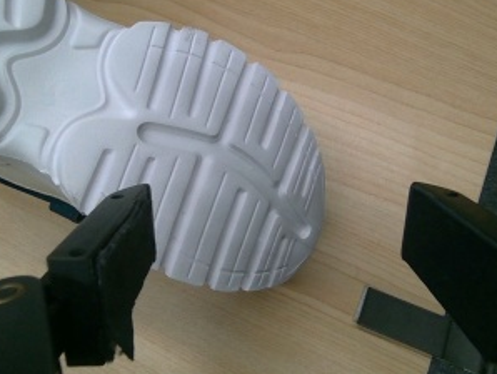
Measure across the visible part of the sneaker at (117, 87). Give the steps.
Real span: about 7.6 cm
Edge pixels: (63, 198), (150, 22)
Span in pixels = sqrt((150 - 63)^2 + (198 - 22)^2) = 196 px
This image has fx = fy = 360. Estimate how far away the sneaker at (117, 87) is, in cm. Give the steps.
Distance = focal length * real span / span in pixels = 360 * 7.6 / 196 = 14.0 cm
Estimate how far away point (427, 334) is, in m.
0.18
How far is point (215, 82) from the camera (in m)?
0.15
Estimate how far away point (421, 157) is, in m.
0.22
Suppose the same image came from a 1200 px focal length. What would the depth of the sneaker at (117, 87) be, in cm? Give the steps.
Distance = focal length * real span / span in pixels = 1200 * 7.6 / 196 = 46.5 cm
